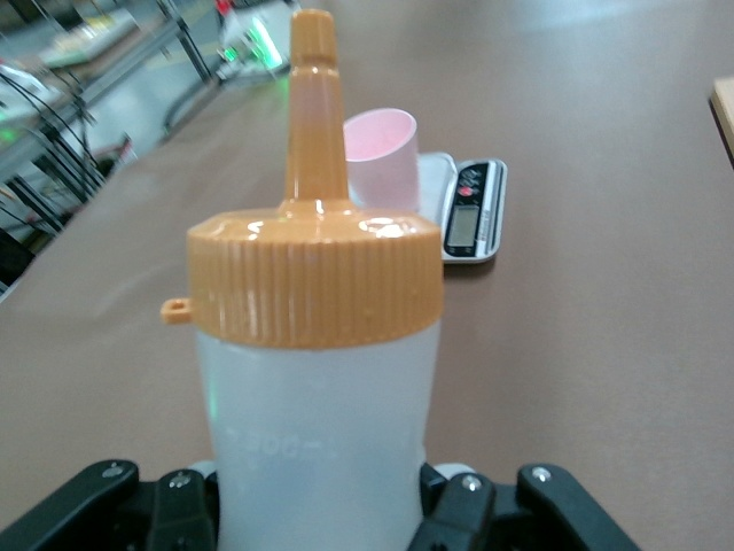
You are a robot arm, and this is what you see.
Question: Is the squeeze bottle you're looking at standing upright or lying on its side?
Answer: The squeeze bottle is upright.

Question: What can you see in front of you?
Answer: A translucent squeeze bottle with an orange lid is between my gripper's fingers, with a pink cup and a small digital scale behind it on a brown surface.

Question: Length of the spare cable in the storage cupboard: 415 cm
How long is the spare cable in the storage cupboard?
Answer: The spare cable is 415 cm long.

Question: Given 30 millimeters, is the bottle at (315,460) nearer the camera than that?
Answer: Nope

